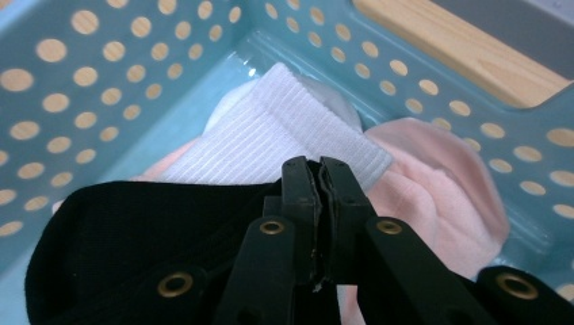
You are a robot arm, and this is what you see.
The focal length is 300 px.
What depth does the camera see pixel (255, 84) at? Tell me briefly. Pixel (255, 84) appears at a camera distance of 14.9 cm.
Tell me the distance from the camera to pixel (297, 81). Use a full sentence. As far as I can tell, pixel (297, 81) is 13.2 cm from the camera.
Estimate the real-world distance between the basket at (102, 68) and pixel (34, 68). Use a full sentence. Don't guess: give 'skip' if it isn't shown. The vector from the basket at (102, 68) to pixel (34, 68) has a length of 2.3 cm.
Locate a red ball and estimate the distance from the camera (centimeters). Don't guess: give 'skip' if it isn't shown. skip
